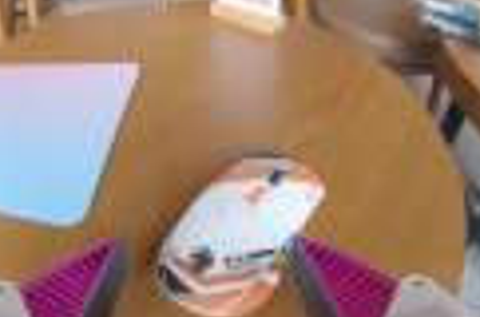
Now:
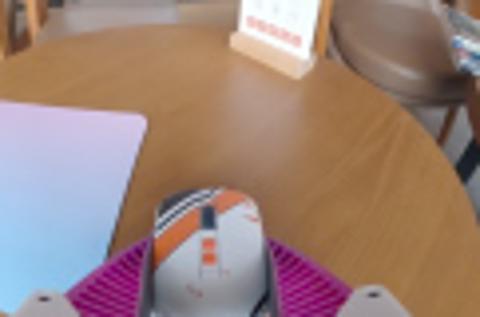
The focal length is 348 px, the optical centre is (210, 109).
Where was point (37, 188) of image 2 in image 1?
[46, 121]
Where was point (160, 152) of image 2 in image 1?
[151, 89]
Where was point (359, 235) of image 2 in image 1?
[325, 142]
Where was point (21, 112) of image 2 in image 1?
[31, 72]
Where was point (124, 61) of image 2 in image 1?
[119, 30]
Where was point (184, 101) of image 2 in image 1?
[171, 53]
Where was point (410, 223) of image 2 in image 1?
[374, 135]
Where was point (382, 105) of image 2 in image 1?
[347, 51]
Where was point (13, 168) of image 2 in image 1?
[25, 110]
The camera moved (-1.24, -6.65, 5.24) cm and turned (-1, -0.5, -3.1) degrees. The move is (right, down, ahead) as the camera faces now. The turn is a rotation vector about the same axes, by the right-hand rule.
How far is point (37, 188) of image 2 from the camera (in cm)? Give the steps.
In image 1: (46, 121)
Lens distortion: too large to triangulate
Estimated depth ≈ 25.3 cm
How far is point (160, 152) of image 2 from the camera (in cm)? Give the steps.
In image 1: (151, 89)
Lens distortion: small
Without the rotation = (151, 89) rotated by (1, 0.5, 3.1) degrees = (155, 80)
Shift in y = 80 − 152 = -72 px
Pixels from centre = 80 − 109 = -29 px
Depth = (focal length × move down − pixels from centre × move ahead) ÷ shift = (348 × (-6.65) − (-29) × 5.24) ÷ (-72) = (-2314.2 − (-151.96)) ÷ (-72) = -2162.24 ÷ (-72) = 30.0 cm
